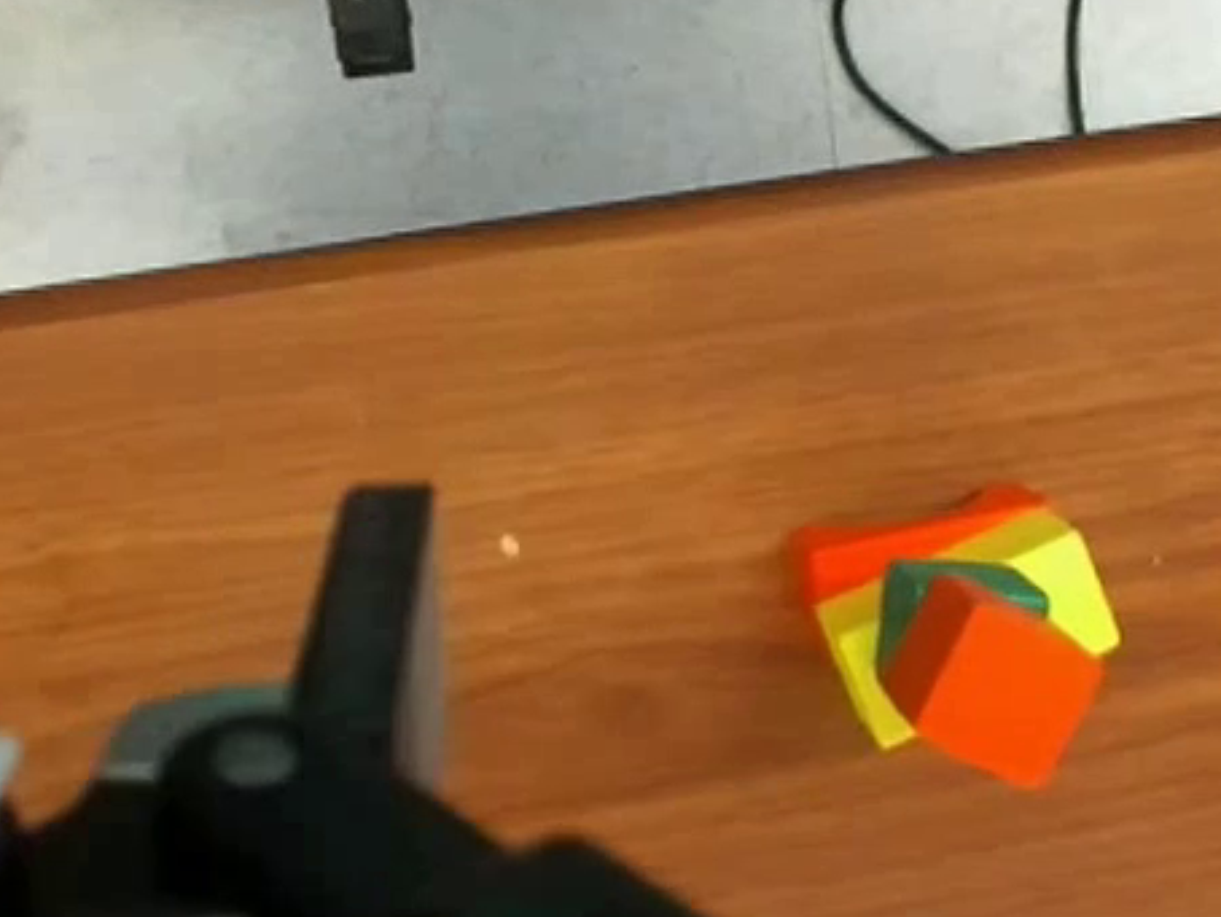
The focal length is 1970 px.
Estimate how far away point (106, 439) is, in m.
0.49
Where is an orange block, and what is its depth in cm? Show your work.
Position in the image: (988, 681)
Opposite edges: (901, 640), (1077, 728)
Size in the image = √((1077 - 901)² + (728 - 640)²) = 197 px
Physical size ≈ 4.5 cm
Distance from the camera = focal length × physical size / size in the image = 1970 × 4.5 / 197 = 45.0 cm
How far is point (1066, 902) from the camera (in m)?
0.52
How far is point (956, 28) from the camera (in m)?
1.31
